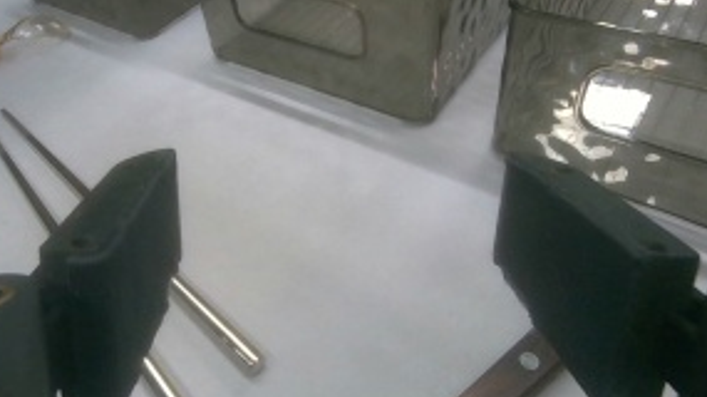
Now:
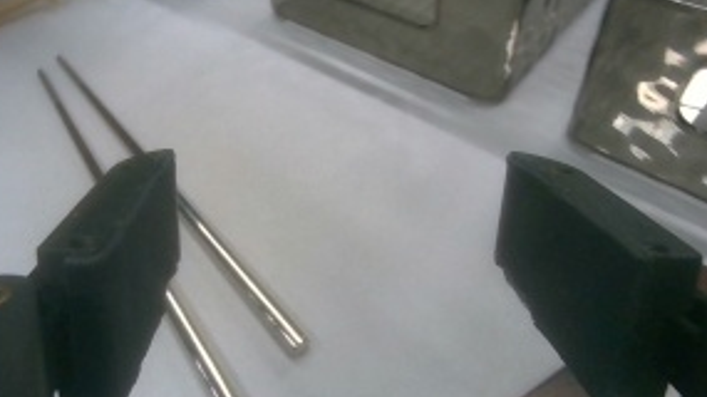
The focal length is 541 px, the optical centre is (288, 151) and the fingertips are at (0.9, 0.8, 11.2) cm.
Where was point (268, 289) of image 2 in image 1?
[221, 312]
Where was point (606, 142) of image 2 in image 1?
[526, 151]
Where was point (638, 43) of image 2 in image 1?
[541, 57]
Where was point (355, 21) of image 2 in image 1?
[292, 57]
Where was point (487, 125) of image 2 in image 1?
[421, 144]
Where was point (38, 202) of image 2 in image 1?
out of view
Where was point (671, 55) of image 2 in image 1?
[572, 68]
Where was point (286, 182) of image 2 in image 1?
[234, 210]
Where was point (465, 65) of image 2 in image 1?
[396, 91]
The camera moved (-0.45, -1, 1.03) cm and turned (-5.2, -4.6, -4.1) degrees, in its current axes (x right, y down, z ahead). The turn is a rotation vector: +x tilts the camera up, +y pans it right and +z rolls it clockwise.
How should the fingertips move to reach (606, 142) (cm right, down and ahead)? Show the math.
Match in image 1: (526, 151)
Lens distortion: small
Corrected for the turn = (526, 151) rotated by (5.2, 4.6, 4.1) degrees = (582, 120)
Parallax in x = 582 - 606 = -24 px
Pixels from centre = 582 - 288 = 294 px
Depth = (focal length * move right - pixels from centre * move ahead) / parallax = (541 * (-0.45) - 294 * 1.03) / (-24) = (-243.45 - 302.82) / (-24) = -546.27 / (-24) = 22.8 cm
Right of the camera = (x - centre x) * depth / focal length = (606 - 288) * 22.8 / 541 = 13.4 cm
Down from the camera = (y - centre y) * depth / focal length = (142 - 151) * 22.8 / 541 = -0.4 cm
Offset = (right, down, depth) - fingertips = (13.4, -0.4, 22.8) - (0.9, 0.8, 11.2) = (12.5, -1.2, 11.6) cm
Is that point where the fingertips would close? no
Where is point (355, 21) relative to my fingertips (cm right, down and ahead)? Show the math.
Match in image 1: (292, 57)
Lens distortion: small
Corrected for the turn = (292, 57) rotated by (5.2, 4.6, 4.1) degrees = (345, 7)
Parallax in y = 7 - 21 = -14 px
Pixels from centre = 7 - 151 = -144 px
Depth = (focal length * move down - pixels from centre * move ahead) / parallax = (541 * (-1) - (-144) * 1.03) / (-14) = (-541 - (-148.32)) / (-14) = -392.68 / (-14) = 28.0 cm
Right of the camera = (x - centre x) * depth / focal length = (355 - 288) * 28.0 / 541 = 3.5 cm
Down from the camera = (y - centre y) * depth / focal length = (21 - 151) * 28.0 / 541 = -6.7 cm
Offset = (right, down, depth) - fingertips = (3.5, -6.7, 28.0) - (0.9, 0.8, 11.2) = (2.6, -7.5, 16.8) cm
Is that point where the fingertips would close? no
